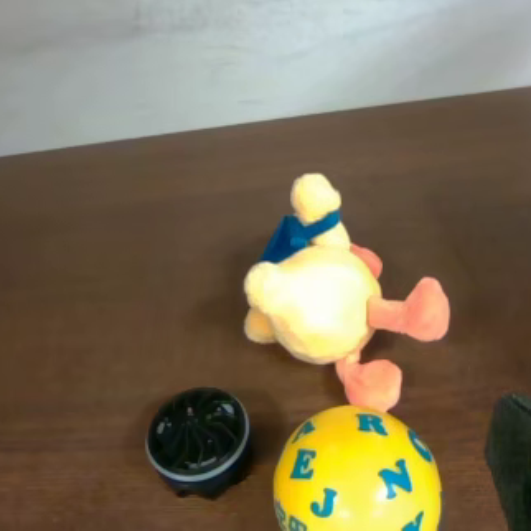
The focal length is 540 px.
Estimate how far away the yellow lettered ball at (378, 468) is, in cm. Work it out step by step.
Physical size ≈ 6.6 cm
Endpoints: (276, 468), (437, 468)
Size in pixels = 437 - 276 = 161 px
Depth = focal length * physical size / size in pixels = 540 * 6.6 / 161 = 22.1 cm
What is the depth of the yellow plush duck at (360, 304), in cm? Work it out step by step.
Physical size ≈ 10.1 cm
Endpoints: (269, 246), (416, 339)
Size in pixels = sqrt((416 - 269)^2 + (339 - 246)^2) = 174 px
Depth = focal length * physical size / size in pixels = 540 * 10.1 / 174 = 31.3 cm
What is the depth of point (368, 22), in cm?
55.3
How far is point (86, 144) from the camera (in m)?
0.648
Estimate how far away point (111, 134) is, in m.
0.639
